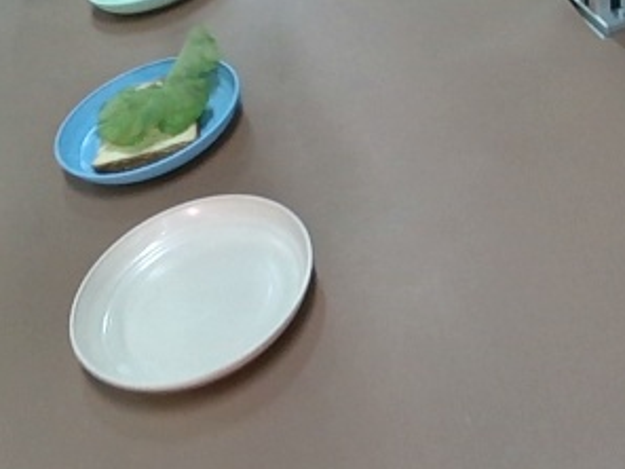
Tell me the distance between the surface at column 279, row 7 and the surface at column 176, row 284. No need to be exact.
Roughly 0.45m
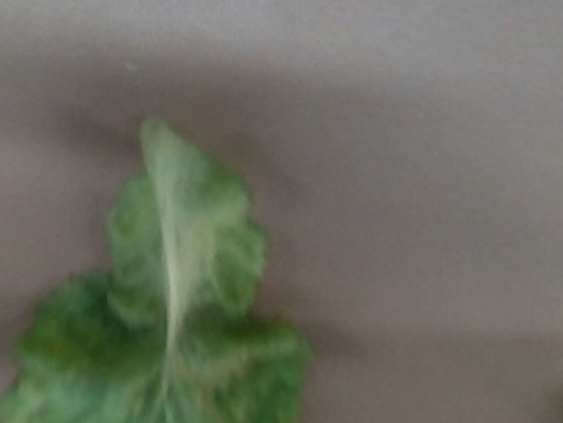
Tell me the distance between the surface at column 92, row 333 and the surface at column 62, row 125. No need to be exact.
Roughly 0.08m
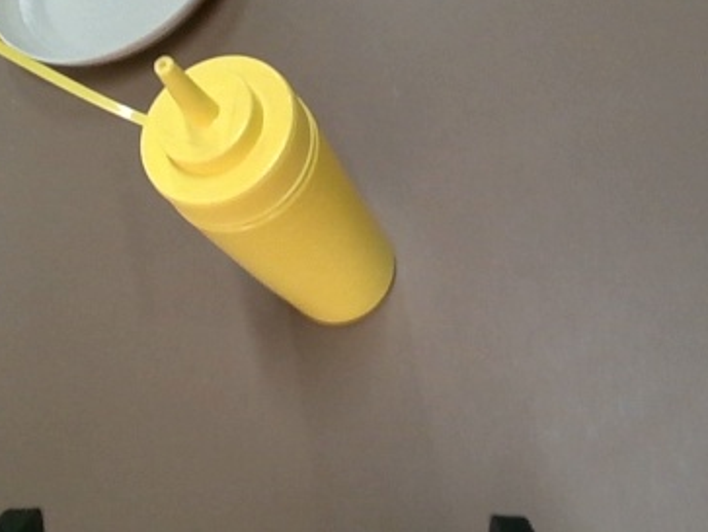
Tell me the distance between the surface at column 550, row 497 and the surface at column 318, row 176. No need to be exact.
Roughly 0.19m
